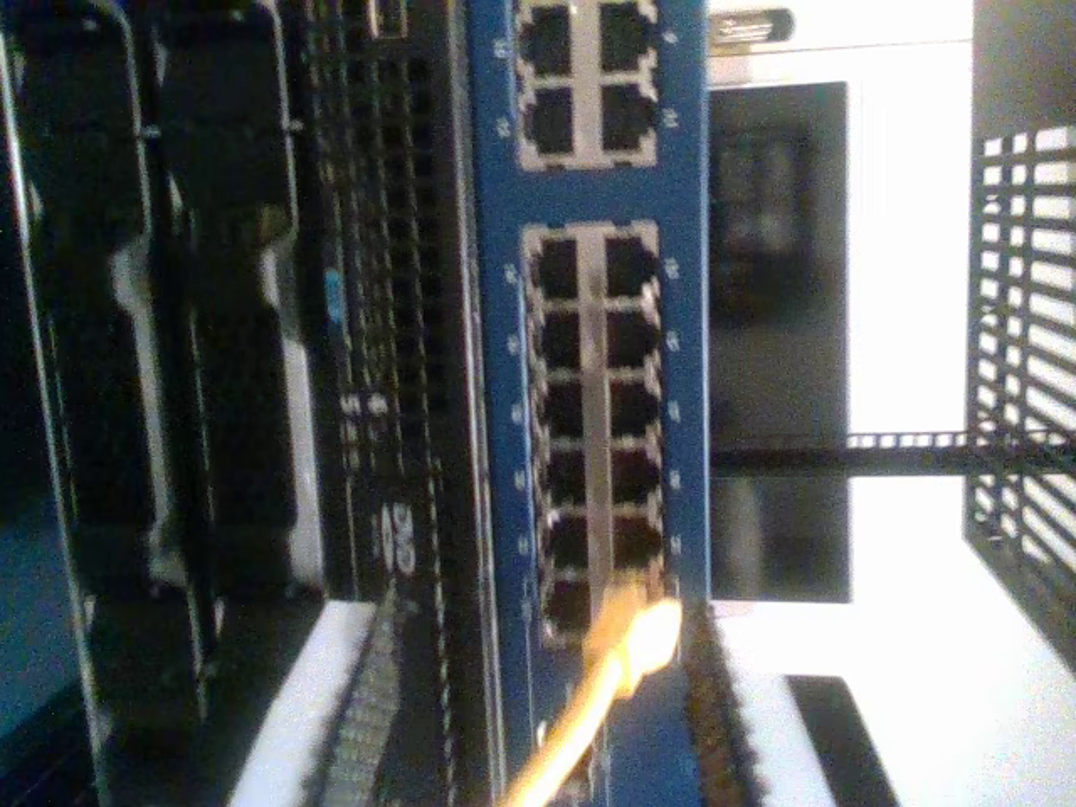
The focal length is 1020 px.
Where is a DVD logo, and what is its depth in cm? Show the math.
Location: (397, 520)
Endpoints: (395, 503), (400, 572)
Apparent size = sqrt((400 - 395)^2 + (572 - 503)^2) = 69 px
Real size: about 1.4 cm
Distance from the camera = focal length * real size / apparent size = 1020 * 1.4 / 69 = 20.7 cm
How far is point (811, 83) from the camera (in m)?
2.059
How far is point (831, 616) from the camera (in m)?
2.491
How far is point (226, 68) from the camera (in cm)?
18.8
